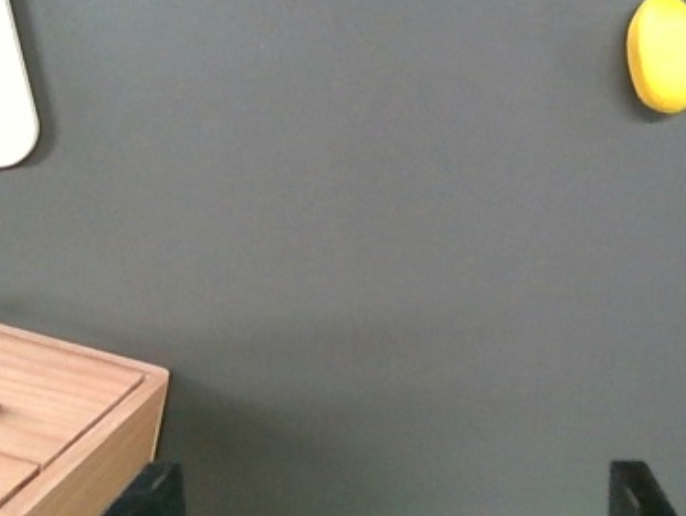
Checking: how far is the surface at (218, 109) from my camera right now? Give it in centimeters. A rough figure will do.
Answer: 57 cm
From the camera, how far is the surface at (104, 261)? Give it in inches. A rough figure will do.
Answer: 24 in
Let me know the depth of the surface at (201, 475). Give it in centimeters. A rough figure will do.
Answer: 66 cm
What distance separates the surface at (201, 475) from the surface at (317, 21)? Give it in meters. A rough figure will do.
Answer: 0.40 m
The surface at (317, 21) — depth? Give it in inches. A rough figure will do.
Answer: 21 in
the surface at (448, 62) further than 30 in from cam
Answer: no
